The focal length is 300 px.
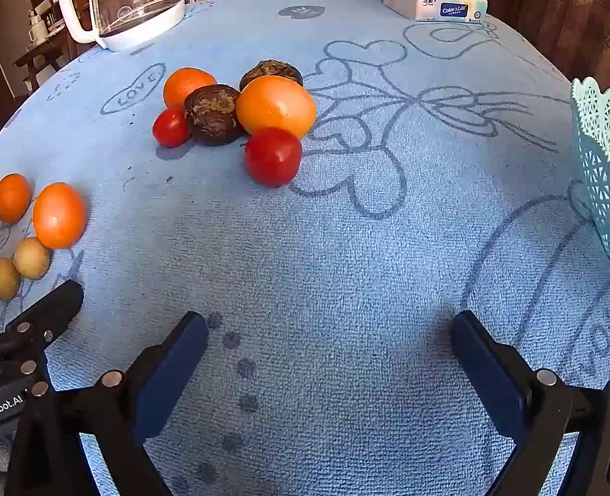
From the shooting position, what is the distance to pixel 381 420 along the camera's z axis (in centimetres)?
9.0

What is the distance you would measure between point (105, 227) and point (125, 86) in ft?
0.629

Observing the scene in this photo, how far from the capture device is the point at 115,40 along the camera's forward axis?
0.986 feet

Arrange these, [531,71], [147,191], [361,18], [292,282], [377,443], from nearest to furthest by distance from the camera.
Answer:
[377,443], [292,282], [147,191], [531,71], [361,18]

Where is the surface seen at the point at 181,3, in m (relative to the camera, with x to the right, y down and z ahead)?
(-0.207, -0.380, 0.325)

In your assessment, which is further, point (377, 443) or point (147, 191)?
point (147, 191)

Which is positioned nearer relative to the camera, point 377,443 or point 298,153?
point 377,443

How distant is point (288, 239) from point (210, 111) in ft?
0.301

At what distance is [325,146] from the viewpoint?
161mm

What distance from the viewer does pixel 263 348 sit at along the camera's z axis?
10.8cm

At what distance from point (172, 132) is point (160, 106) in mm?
69

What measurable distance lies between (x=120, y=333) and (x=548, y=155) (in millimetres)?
275

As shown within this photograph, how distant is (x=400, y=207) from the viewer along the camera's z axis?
13.6 cm

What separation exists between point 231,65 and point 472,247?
240mm

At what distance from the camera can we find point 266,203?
0.471 ft

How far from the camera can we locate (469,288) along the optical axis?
11.3 cm

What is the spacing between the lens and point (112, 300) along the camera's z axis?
0.121 m

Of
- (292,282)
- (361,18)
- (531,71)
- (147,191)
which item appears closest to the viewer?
(292,282)

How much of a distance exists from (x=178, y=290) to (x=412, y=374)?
101 millimetres

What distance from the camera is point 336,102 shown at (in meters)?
0.183

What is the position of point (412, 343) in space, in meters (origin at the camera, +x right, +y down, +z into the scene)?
(0.040, 0.037, 0.104)

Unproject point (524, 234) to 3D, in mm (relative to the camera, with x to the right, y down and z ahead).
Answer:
(111, -6, 122)

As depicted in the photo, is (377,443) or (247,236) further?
(247,236)
